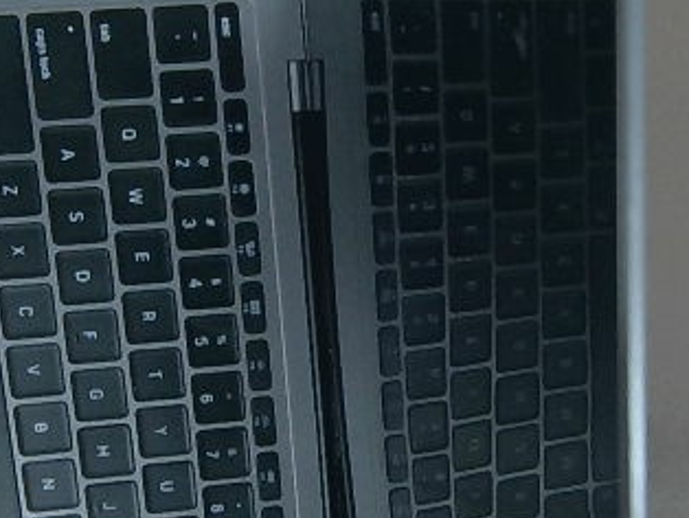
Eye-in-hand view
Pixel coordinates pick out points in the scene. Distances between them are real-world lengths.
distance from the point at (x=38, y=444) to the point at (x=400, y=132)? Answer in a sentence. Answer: They're about 14.9cm apart.
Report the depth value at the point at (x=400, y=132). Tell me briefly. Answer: About 31.8cm from the camera.
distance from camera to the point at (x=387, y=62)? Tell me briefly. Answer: Close to 31.4cm.
